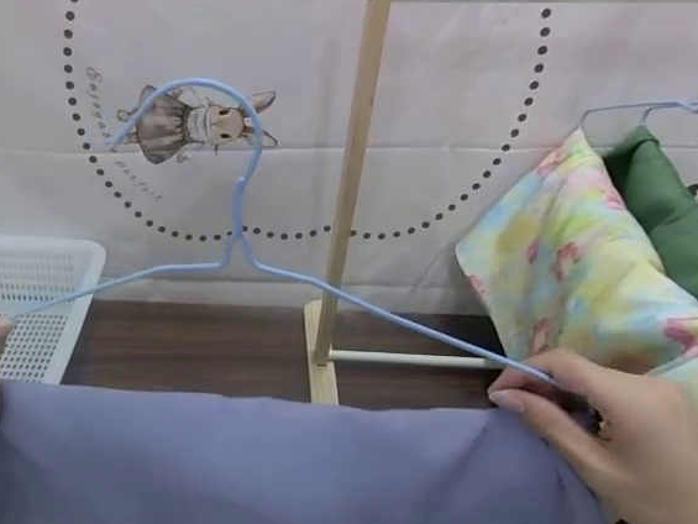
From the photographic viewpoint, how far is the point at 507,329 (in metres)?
0.670

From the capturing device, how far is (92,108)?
0.597 metres

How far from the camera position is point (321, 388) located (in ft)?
2.206

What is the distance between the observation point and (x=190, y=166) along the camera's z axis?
0.664 metres

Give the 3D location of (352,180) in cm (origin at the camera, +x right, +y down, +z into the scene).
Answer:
(0.1, -7.7, 52.8)

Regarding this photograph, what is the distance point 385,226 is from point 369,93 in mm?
307

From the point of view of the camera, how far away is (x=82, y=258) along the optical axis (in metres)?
0.683

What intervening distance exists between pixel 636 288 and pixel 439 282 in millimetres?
309

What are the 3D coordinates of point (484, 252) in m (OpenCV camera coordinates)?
(0.147, -0.012, 0.732)

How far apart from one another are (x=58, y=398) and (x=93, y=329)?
0.395 meters

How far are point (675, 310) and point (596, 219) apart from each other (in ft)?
0.446

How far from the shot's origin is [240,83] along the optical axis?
612mm

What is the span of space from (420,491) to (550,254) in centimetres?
33.0

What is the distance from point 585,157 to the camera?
2.206ft

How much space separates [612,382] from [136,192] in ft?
1.715

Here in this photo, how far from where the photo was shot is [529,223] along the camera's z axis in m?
0.690

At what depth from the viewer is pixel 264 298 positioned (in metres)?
0.756

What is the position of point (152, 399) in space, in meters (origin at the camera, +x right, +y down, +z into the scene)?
(-0.117, 0.093, 0.348)
